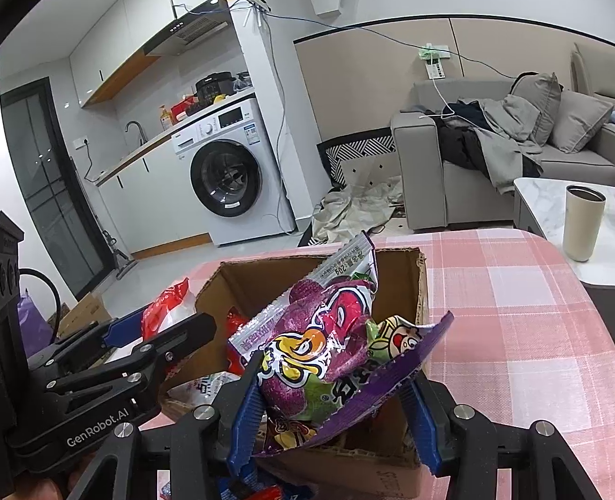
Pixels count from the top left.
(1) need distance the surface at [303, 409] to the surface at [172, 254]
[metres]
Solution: 2.73
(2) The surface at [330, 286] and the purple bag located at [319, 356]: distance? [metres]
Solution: 0.03
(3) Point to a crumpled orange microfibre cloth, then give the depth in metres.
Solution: no crumpled orange microfibre cloth visible
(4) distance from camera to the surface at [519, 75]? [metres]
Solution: 1.30
